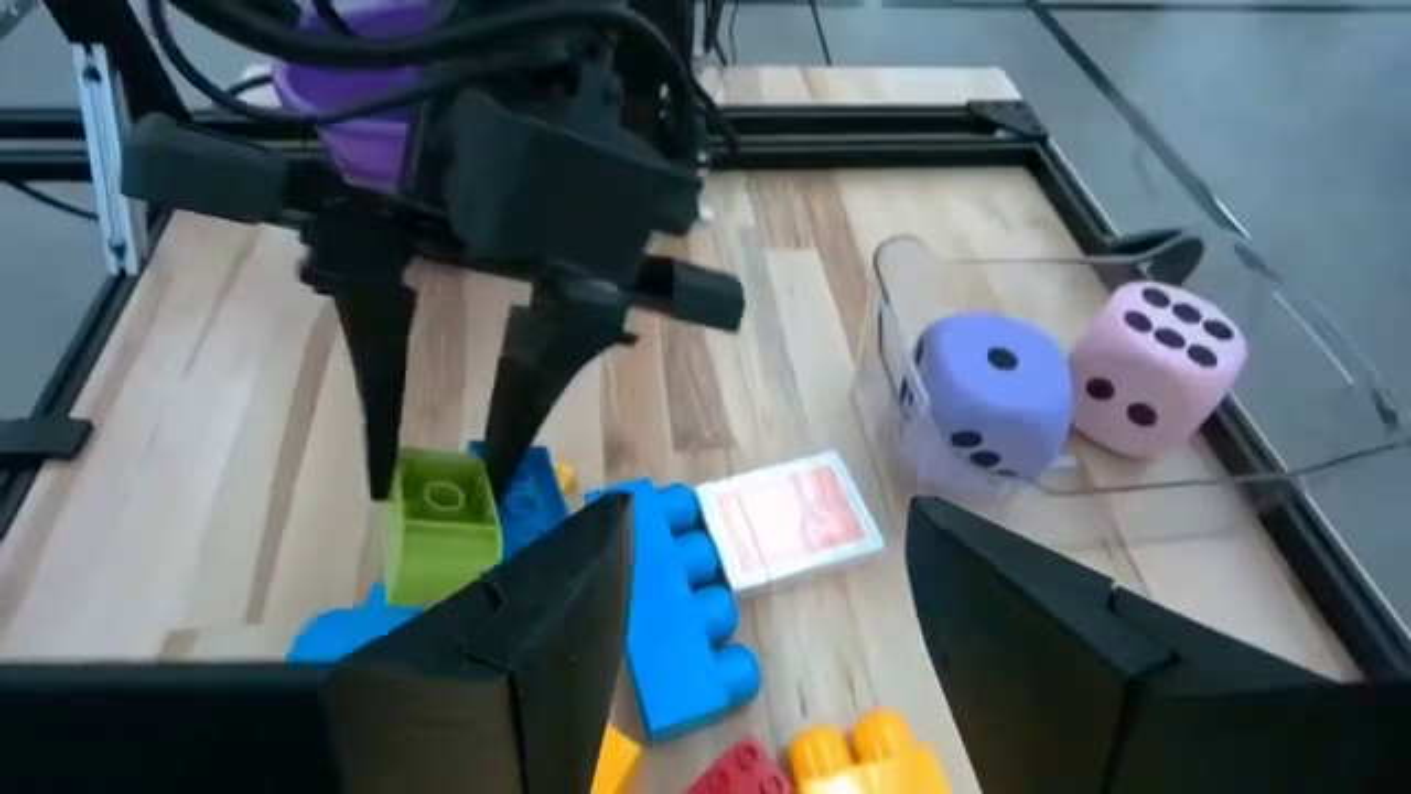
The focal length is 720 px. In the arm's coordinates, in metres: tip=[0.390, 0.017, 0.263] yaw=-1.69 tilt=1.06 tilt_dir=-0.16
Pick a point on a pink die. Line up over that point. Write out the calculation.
Pink die: pixel (1151, 378)
Going straight down, the gripper lands: below the image
Error right in the image ~ 0.262 m
Error up in the image ~ 0.222 m
Image right, in the arm's axes = (cos(yaw), sin(yaw)) = (cos(-1.69), sin(-1.69)) = (-0.119, -0.993)
Image up, in the arm's axes = (-sin(yaw), cos(yaw)) = (0.993, -0.119)
Move = error right * image right + error up * image up = 0.262 * (-0.119, -0.993) + 0.222 * (0.993, -0.119) = (0.189, -0.287) m
Target = tip + move = (0.390, 0.017) + (0.189, -0.287) = (0.579, -0.270) m
Distance to move = sqrt(0.189**2 + (-0.287)**2) = 0.344 m
Lined up before moving (within 0.02 m)? 0.344 >= 0.02, so no
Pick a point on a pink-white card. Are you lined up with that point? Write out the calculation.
Pink-white card: pixel (794, 519)
Going straight down, the gripper lands: below the image
Error right in the image ~ 0.055 m
Error up in the image ~ 0.152 m
Image right, in the arm's axes = (cos(yaw), sin(yaw)) = (cos(-1.69), sin(-1.69)) = (-0.119, -0.993)
Image up, in the arm's axes = (-sin(yaw), cos(yaw)) = (0.993, -0.119)
Move = error right * image right + error up * image up = 0.055 * (-0.119, -0.993) + 0.152 * (0.993, -0.119) = (0.144, -0.073) m
Target = tip + move = (0.390, 0.017) + (0.144, -0.073) = (0.534, -0.056) m
Distance to move = sqrt(0.144**2 + (-0.073)**2) = 0.161 m
Lined up (within 0.02 m)? 0.161 >= 0.02, so no
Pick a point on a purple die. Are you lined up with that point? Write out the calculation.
Purple die: pixel (993, 395)
Going straight down, the gripper lands: below the image
Error right in the image ~ 0.153 m
Error up in the image ~ 0.191 m
Image right, in the arm's axes = (cos(yaw), sin(yaw)) = (cos(-1.69), sin(-1.69)) = (-0.119, -0.993)
Image up, in the arm's axes = (-sin(yaw), cos(yaw)) = (0.993, -0.119)
Move = error right * image right + error up * image up = 0.153 * (-0.119, -0.993) + 0.191 * (0.993, -0.119) = (0.171, -0.175) m
Target = tip + move = (0.390, 0.017) + (0.171, -0.175) = (0.561, -0.158) m
Distance to move = sqrt(0.171**2 + (-0.175)**2) = 0.245 m
Lined up (within 0.02 m)? 0.245 >= 0.02, so no
